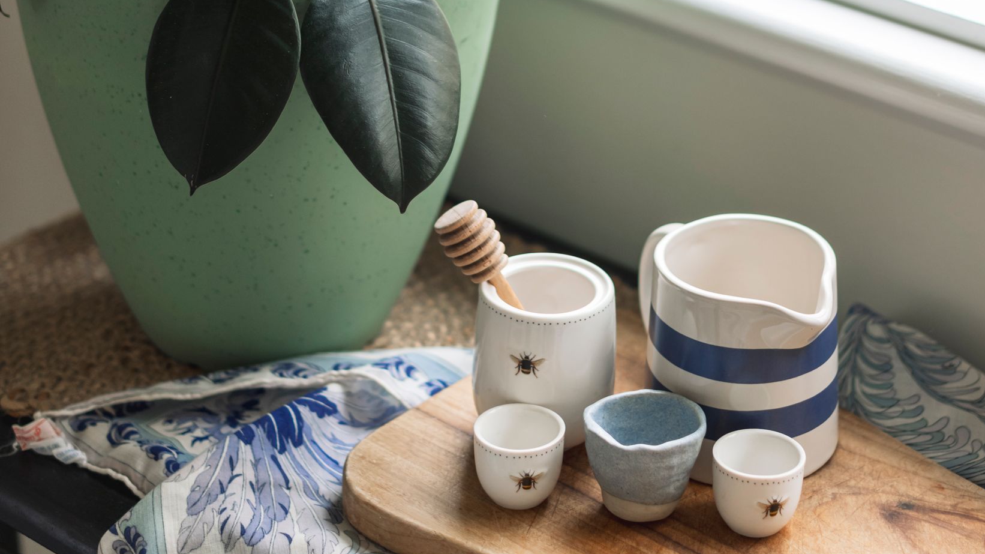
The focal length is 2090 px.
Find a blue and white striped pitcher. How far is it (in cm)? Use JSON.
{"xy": [743, 327], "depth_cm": 96.0}
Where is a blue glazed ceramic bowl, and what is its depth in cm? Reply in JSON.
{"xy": [643, 449], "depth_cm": 94.2}
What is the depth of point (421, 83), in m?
0.942
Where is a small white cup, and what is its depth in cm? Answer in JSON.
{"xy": [757, 481], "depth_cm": 94.2}
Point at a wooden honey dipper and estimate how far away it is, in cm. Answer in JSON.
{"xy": [476, 248], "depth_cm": 98.6}
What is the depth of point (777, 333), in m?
0.958
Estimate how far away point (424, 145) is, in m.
0.932
